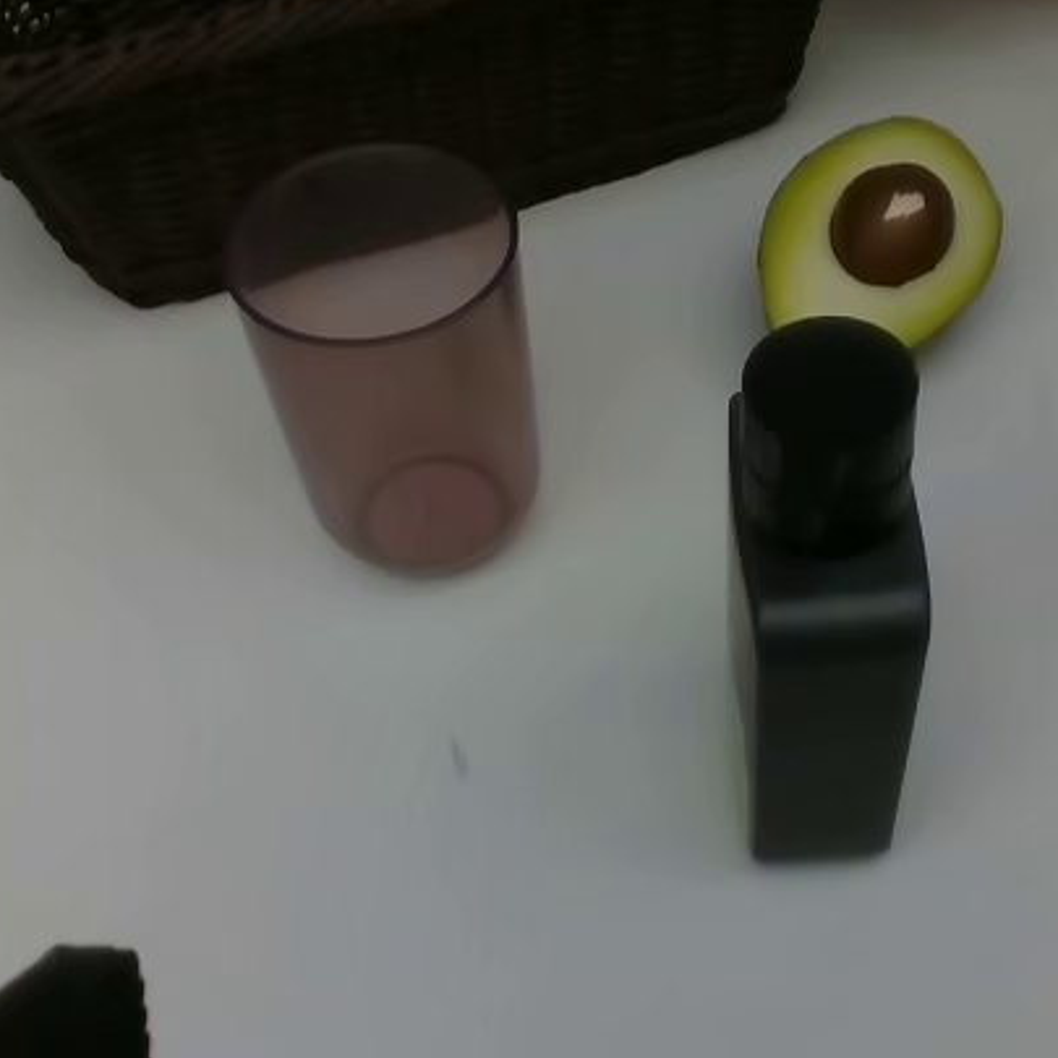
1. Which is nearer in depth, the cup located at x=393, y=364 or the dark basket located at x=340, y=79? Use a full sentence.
Looking at the cup located at x=393, y=364 and the dark basket located at x=340, y=79, what sits nearer the lens is the cup.
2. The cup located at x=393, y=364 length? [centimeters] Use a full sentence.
The actual length of the cup located at x=393, y=364 is close to 11.1 cm.
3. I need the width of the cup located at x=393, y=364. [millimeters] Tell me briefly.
Width-wise, the cup located at x=393, y=364 comes in at 64 mm.
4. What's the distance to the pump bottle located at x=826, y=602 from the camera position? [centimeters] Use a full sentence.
The camera sees the pump bottle located at x=826, y=602 at a depth of 29.4 cm.
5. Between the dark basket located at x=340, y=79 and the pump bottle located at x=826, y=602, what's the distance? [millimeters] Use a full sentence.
The real-world distance between the dark basket located at x=340, y=79 and the pump bottle located at x=826, y=602 is approximately 242 mm.
